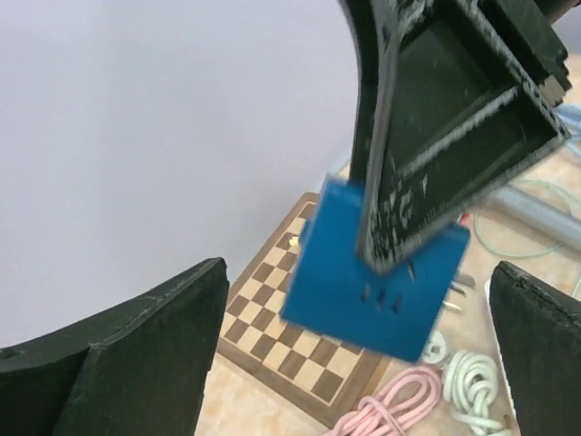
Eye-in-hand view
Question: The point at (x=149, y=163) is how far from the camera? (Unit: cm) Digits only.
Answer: 63.9

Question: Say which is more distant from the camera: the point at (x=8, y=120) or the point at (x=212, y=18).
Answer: point at (x=212, y=18)

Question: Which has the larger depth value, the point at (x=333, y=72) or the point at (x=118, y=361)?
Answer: point at (x=333, y=72)

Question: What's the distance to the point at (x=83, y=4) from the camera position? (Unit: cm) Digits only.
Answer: 54.8

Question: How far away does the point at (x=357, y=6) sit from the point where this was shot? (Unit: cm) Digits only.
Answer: 20.9

